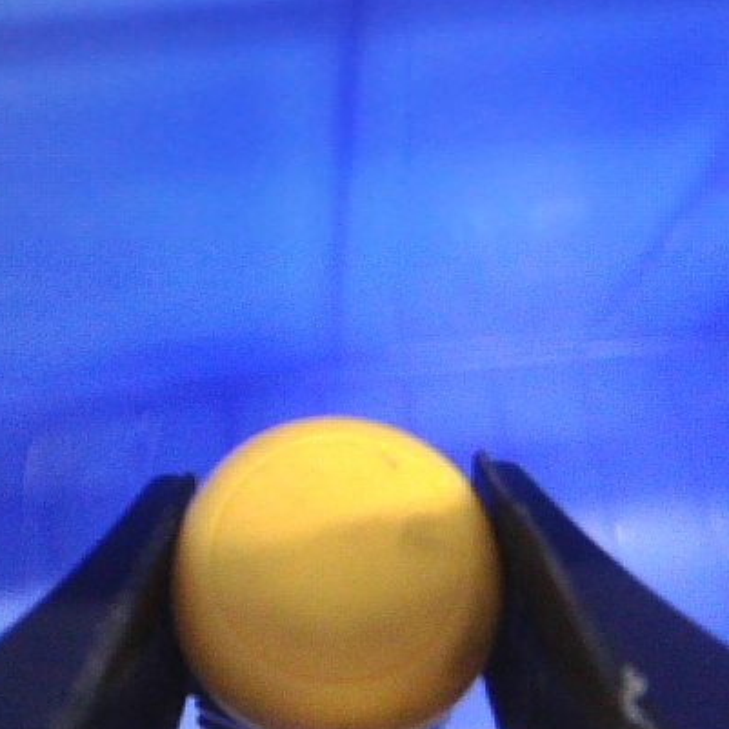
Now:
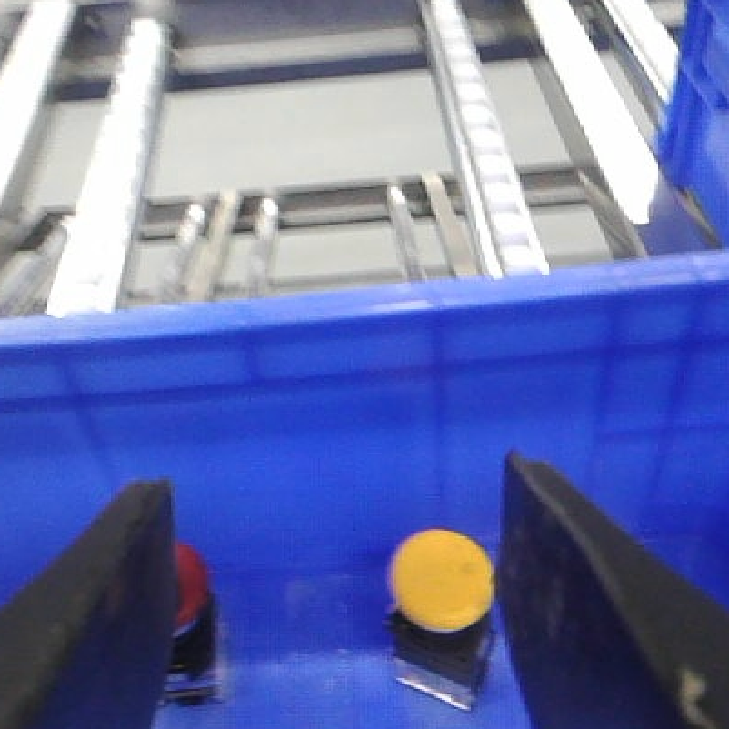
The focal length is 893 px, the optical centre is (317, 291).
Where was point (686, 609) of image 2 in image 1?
on the gripper
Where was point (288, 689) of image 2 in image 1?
hidden
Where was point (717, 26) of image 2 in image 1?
out of view
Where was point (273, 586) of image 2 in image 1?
[6, 451]
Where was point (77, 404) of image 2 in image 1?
out of view
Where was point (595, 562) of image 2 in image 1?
on the gripper
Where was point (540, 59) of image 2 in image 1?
out of view
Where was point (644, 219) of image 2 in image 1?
out of view
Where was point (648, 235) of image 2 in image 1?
out of view
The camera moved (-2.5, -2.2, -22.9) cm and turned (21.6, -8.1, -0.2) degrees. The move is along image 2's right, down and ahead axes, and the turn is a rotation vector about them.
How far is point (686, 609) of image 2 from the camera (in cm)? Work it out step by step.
In image 1: it moves with the camera, so can't triangulate
Depth by eye ~ 7.9 cm
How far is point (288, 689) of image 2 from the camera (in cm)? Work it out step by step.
In image 1: hidden, so can't triangulate
Depth by eye ~ 40.0 cm
